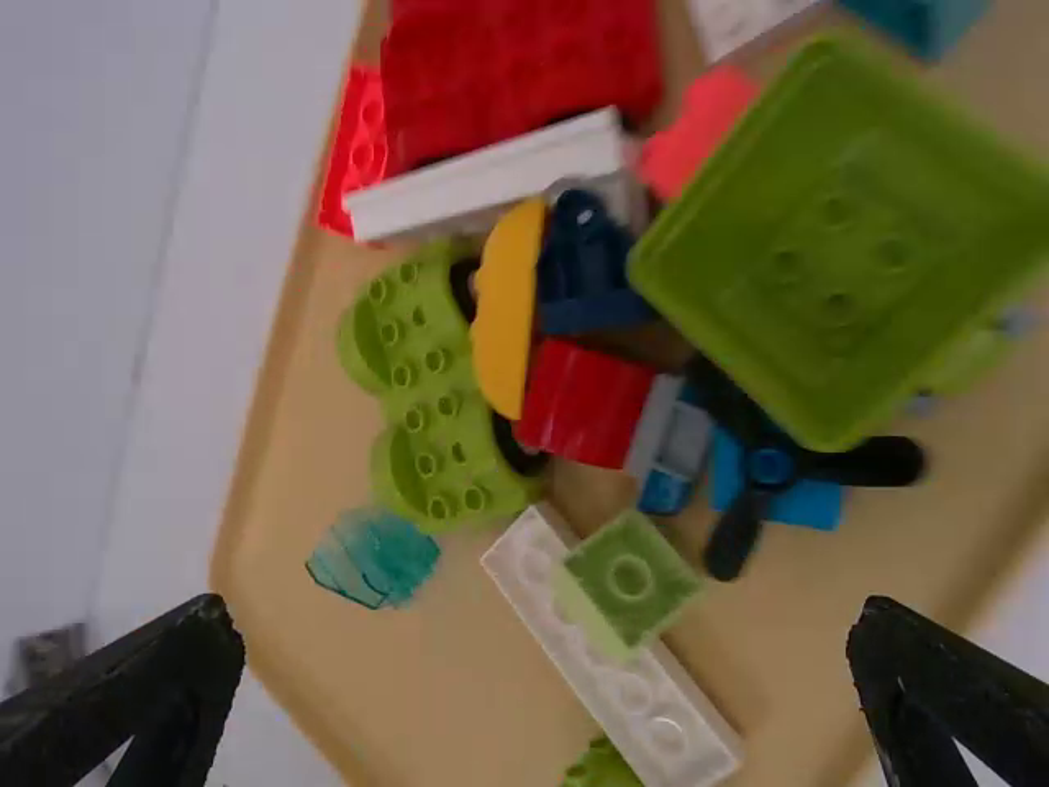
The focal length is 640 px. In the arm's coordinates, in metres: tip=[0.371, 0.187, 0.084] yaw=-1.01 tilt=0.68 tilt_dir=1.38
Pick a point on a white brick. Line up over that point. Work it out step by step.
White brick: at (676, 732)
Where the gripper would land: (708, 526)
Error right in the picture ≈ -0.015 m
Error up in the picture ≈ -0.065 m
Picture right, in the arm's axes = (cos(yaw), sin(yaw)) = (cos(-1.01), sin(-1.01)) = (0.532, -0.847)
Picture up, in the arm's axes = (-sin(yaw), cos(yaw)) = (0.847, 0.532)
Move = error right × picture right + error up × picture up = -0.015 × (0.532, -0.847) + (-0.065) × (0.847, 0.532) = (-0.063, -0.022) m
Goal = tip + move = (0.371, 0.187) + (-0.063, -0.022) = (0.308, 0.165) m
Length of the move = √((-0.063)² + (-0.022)²) = 0.067 m
Already lined up (within 0.02 m)? 0.067 ≥ 0.02, so no
